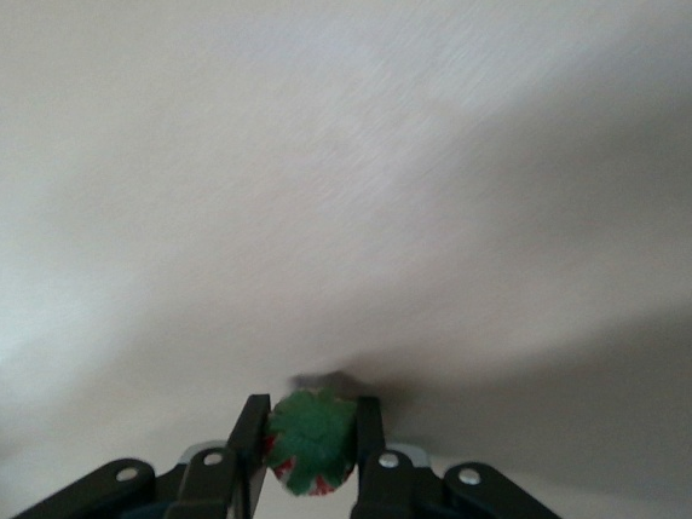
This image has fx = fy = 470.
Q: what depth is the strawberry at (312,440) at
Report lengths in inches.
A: That's 5.2 inches.
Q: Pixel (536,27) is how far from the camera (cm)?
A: About 11.0 centimeters from the camera.
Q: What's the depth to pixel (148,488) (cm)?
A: 10.9 centimeters or so.
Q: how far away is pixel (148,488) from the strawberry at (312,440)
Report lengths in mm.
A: approx 44 millimeters
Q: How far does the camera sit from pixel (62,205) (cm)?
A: 19.6 centimeters.
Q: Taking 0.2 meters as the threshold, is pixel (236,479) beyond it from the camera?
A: Nope
